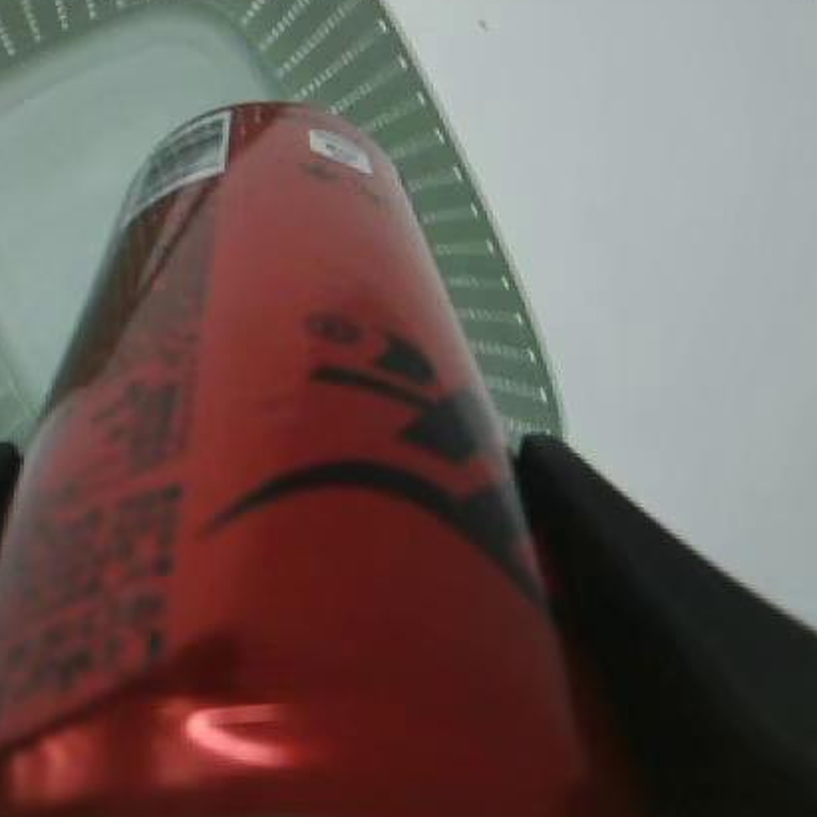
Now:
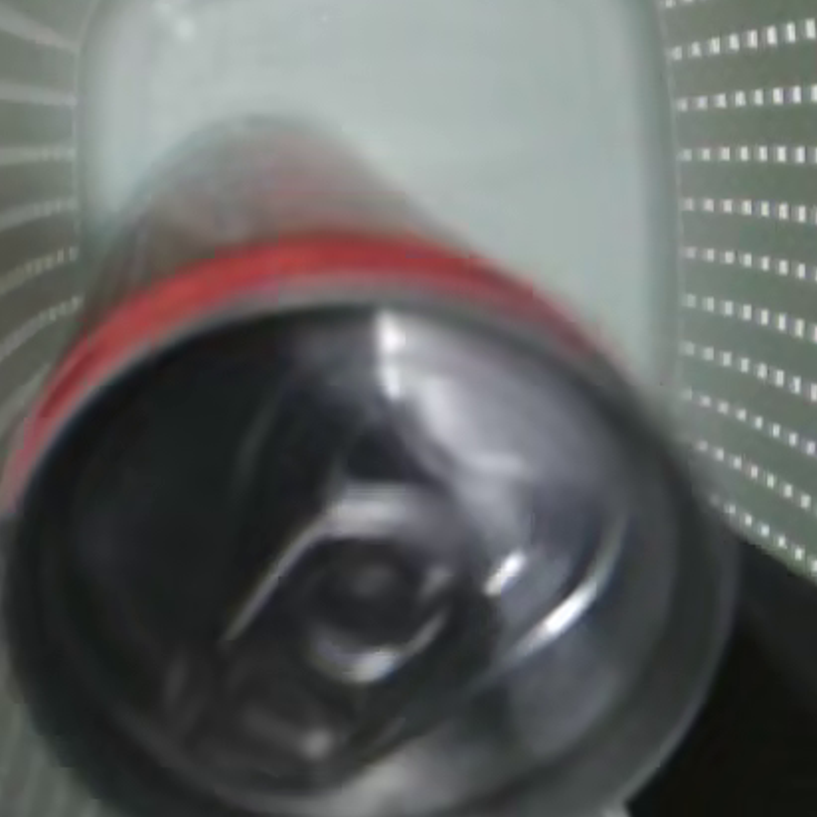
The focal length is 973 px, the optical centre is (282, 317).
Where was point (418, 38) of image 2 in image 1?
[123, 98]
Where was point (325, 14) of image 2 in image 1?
[62, 104]
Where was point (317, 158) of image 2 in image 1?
[92, 189]
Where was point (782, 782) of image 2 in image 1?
on the gripper
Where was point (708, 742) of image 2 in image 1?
on the gripper
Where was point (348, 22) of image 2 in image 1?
[78, 103]
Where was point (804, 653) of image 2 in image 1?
on the gripper
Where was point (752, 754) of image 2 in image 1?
on the gripper
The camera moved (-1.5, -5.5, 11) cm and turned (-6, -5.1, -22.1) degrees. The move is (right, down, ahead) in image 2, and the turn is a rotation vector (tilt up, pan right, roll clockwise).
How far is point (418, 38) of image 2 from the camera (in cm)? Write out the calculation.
In image 1: (123, 98)
Lens distortion: small
Corrected for the turn = (123, 98) rotated by (6, 5.1, 22.1) degrees = (321, -37)
Shift in x = 321 - 418 = -97 px
Pixels from centre = 321 - 282 = 39 px
Depth = (focal length × move right - pixels from centre × move ahead) / shift = (973 × (-1.5) - 39 × 11) / (-97) = (-1459.5 - 429) / (-97) = -1888.5 / (-97) = 19.5 cm
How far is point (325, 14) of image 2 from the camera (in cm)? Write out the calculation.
In image 1: (62, 104)
Lens distortion: small
Corrected for the turn = (62, 104) rotated by (6, 5.1, 22.1) degrees = (261, -53)
Shift in y = -53 - 14 = -67 px
Pixels from centre = -53 - 317 = -370 px
Depth = (focal length × move down - pixels from centre × move ahead) / shift = (973 × (-5.5) - (-370) × 11) / (-67) = (-5351.5 - (-4070)) / (-67) = -1281.5 / (-67) = 19.1 cm
